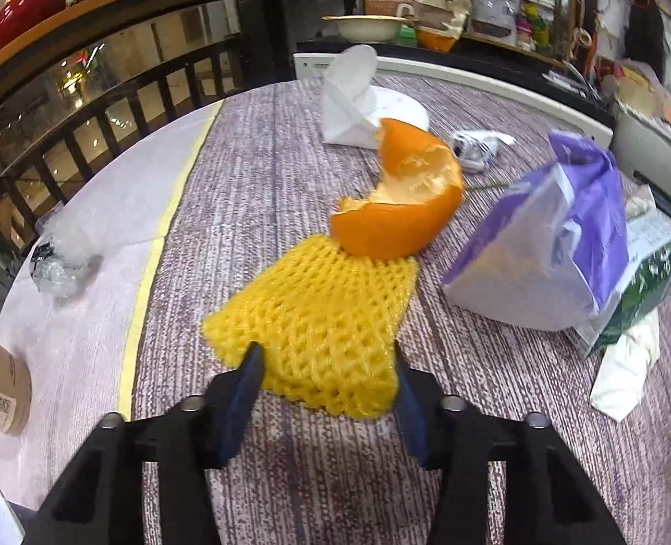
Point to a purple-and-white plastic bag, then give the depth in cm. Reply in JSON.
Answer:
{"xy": [559, 248], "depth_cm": 7.9}

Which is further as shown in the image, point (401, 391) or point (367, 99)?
point (367, 99)

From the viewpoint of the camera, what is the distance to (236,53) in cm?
101.4

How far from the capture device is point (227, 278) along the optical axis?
0.544ft

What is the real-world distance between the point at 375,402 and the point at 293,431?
0.038 m

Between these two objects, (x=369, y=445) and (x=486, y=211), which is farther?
(x=486, y=211)

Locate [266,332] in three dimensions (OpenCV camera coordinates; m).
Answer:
(-0.029, 0.026, 0.122)

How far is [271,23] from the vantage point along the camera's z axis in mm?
879

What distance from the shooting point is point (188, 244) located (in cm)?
18.6

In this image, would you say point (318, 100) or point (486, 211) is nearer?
point (486, 211)

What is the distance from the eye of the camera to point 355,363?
4.32 inches

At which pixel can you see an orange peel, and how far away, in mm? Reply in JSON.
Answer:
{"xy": [401, 210], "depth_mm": 138}

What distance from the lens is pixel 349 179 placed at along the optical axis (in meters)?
0.220

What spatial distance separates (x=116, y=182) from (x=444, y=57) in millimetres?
636

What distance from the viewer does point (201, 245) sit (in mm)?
185

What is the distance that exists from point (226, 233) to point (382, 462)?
0.165 m

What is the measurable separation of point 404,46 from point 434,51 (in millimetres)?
71

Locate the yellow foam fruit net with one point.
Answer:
(319, 320)

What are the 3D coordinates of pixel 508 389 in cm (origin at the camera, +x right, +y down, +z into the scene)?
(8.3, 5.5, 11.5)

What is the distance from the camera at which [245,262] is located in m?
0.173
